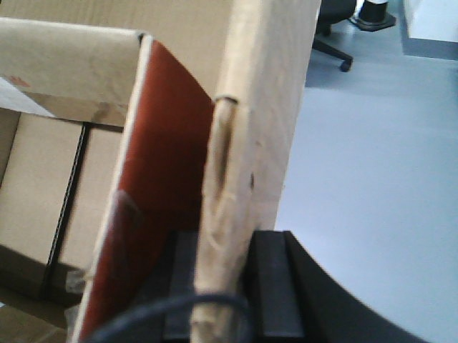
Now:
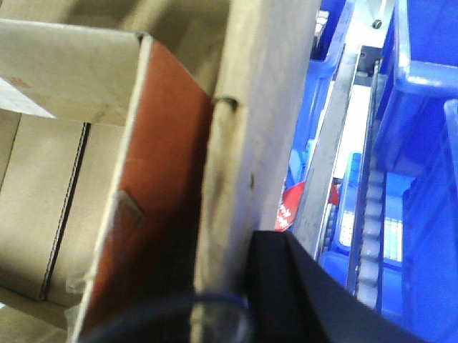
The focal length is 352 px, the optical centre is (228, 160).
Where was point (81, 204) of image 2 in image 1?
[81, 204]
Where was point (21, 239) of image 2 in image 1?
[20, 239]
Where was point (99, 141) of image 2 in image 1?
[98, 141]
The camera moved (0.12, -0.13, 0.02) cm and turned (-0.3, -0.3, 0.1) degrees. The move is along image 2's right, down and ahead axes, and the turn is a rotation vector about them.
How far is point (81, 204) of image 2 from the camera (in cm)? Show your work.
Match in image 1: (81, 204)
Lens distortion: small
Corrected for the turn = (81, 204) rotated by (0.3, 0.3, -0.1) degrees = (83, 202)
Shift in x = 83 - 81 = 2 px, too small to triangulate
Estimated depth: about 29.2 cm
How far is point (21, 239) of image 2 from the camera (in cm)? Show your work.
Match in image 1: (20, 239)
Lens distortion: small
Corrected for the turn = (20, 239) rotated by (0.3, 0.3, -0.1) degrees = (23, 237)
Shift in x = 23 - 21 = 2 px, too small to triangulate
Estimated depth: about 29.8 cm
